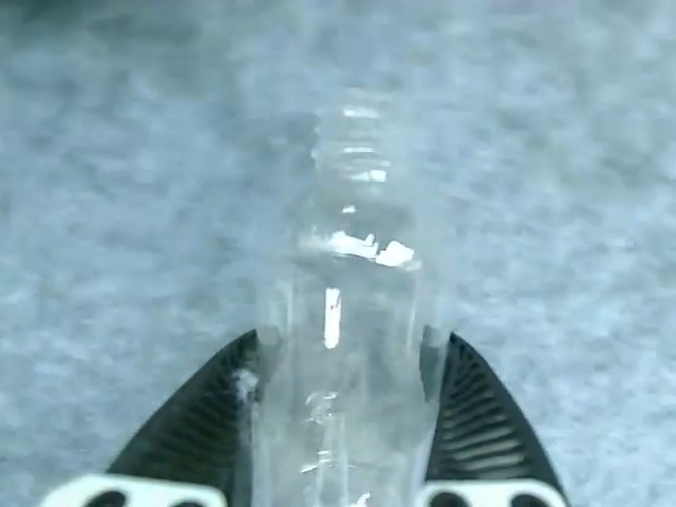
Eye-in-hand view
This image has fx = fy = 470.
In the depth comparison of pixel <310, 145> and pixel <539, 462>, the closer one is pixel <539, 462>.
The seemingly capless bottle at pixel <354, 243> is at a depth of 11.2 centimeters.
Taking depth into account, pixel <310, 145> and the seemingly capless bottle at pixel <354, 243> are 2.5 centimeters apart.
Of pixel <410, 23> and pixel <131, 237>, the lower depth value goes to pixel <410, 23>.
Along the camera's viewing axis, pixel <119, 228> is 11.7 centimeters out.
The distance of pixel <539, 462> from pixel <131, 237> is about 10.1 centimeters.
